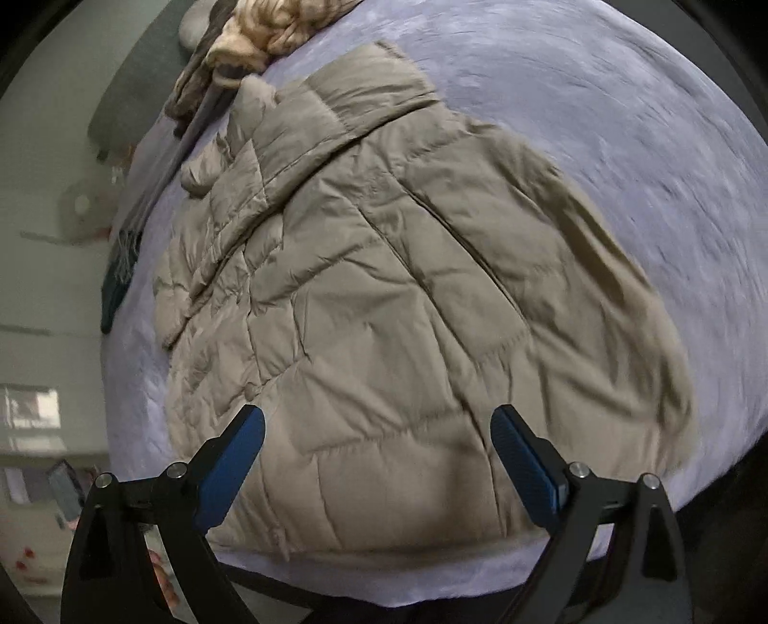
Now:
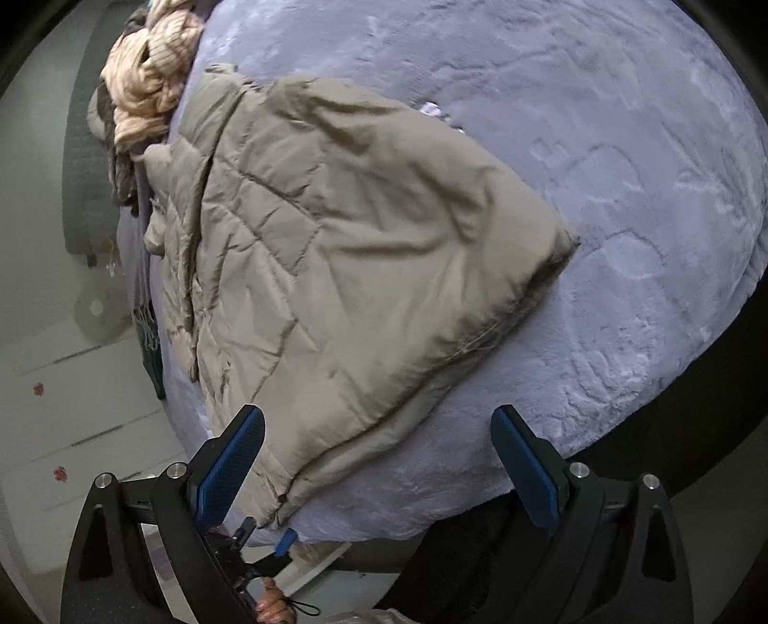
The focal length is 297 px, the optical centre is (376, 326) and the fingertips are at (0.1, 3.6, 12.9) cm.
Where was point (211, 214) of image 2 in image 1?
[326, 201]
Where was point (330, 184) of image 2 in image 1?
[565, 302]
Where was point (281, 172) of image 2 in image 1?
[494, 238]
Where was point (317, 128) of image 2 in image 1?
[556, 228]
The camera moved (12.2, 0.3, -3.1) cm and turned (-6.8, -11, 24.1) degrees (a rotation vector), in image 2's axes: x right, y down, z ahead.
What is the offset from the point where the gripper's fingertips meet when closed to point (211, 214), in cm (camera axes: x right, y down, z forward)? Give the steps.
Same point in image 1: (326, 201)
Lens distortion: too large to triangulate
Depth by eye ≈ 24.8 cm
Right of the camera ≈ -16.5 cm
Down from the camera ≈ -11.2 cm
Offset = (right, down, depth) - fingertips = (-16.5, -11.2, 24.8) - (0.1, 3.6, 12.9) = (-16.6, -14.8, 11.9) cm
Between the fingers? no
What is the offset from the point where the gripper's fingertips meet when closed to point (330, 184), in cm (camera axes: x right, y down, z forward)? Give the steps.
Same point in image 1: (565, 302)
Lens distortion: too large to triangulate
Depth by eye ≈ 13.3 cm
Right of the camera ≈ -2.3 cm
Down from the camera ≈ -7.0 cm
Offset = (right, down, depth) - fingertips = (-2.3, -7.0, 13.3) - (0.1, 3.6, 12.9) = (-2.4, -10.6, 0.4) cm
Between the fingers? no
